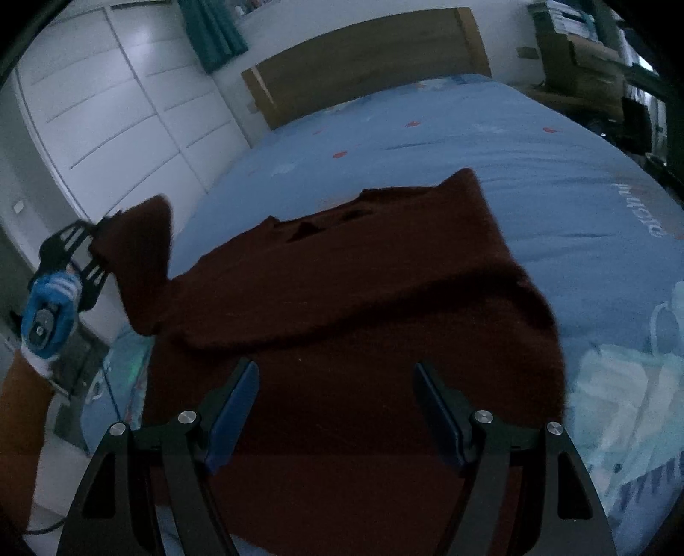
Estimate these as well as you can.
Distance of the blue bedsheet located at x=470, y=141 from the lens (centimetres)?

Around 45.3 centimetres

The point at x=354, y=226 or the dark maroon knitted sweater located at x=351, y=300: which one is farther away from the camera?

The point at x=354, y=226

